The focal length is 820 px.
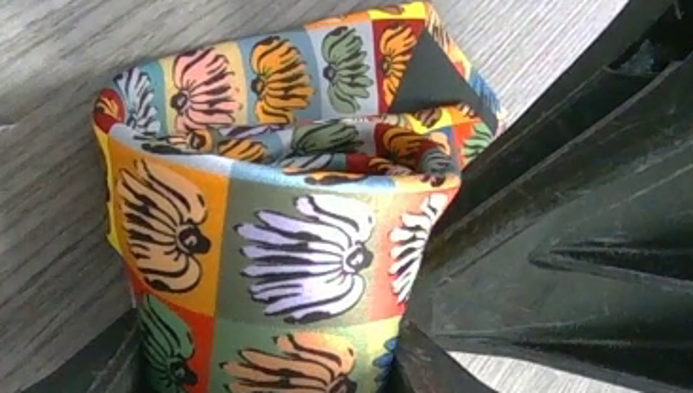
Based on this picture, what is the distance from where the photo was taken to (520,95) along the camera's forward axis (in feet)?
0.87

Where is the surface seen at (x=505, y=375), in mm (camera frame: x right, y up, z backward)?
(50, -58, -266)

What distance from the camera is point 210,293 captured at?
0.363ft

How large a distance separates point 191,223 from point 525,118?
0.08m

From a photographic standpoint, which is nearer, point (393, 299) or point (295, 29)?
point (393, 299)

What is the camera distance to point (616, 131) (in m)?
0.14

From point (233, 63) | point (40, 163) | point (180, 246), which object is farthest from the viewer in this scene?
point (233, 63)

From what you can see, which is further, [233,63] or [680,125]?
[233,63]

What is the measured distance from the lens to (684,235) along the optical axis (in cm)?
14.3

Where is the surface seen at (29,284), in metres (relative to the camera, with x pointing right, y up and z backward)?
(-0.056, -0.015, -0.138)

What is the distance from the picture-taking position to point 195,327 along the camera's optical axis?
0.11 m

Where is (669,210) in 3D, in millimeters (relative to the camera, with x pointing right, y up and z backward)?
(53, -2, -141)

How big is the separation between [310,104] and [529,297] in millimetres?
62

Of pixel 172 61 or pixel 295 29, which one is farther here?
pixel 295 29

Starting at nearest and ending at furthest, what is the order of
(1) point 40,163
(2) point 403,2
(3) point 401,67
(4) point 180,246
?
(4) point 180,246 < (1) point 40,163 < (3) point 401,67 < (2) point 403,2

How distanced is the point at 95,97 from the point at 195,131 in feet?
0.07

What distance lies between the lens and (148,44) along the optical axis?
0.510ft

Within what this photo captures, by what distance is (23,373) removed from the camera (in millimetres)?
138

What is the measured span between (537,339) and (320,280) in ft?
0.22

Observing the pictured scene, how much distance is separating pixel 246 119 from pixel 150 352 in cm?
6.5

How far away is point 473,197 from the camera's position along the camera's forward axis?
0.16 metres

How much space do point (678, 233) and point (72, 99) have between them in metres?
0.11

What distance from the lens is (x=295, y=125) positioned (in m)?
0.17
